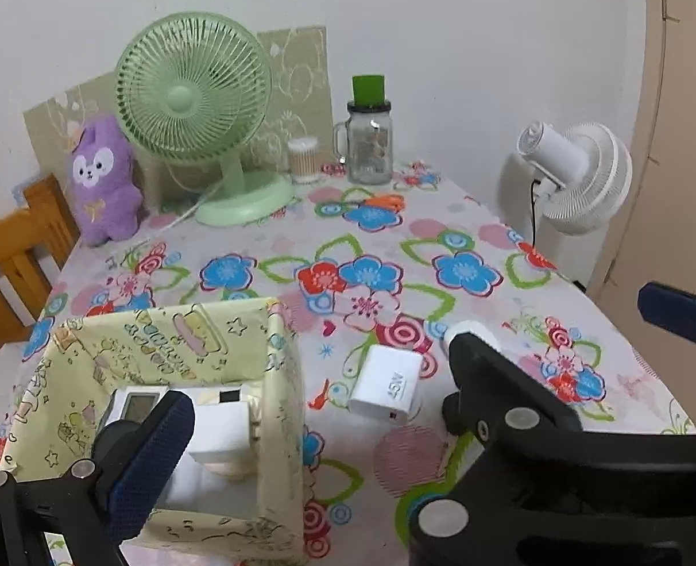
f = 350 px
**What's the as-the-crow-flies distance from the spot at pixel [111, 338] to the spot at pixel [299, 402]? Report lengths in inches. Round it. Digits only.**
6

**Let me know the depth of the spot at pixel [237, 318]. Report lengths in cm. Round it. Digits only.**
23

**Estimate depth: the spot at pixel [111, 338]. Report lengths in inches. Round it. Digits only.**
9

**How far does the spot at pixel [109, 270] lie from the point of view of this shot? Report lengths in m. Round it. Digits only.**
0.45

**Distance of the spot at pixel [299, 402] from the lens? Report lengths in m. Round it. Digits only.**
0.24

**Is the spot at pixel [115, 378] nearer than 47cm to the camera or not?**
Yes

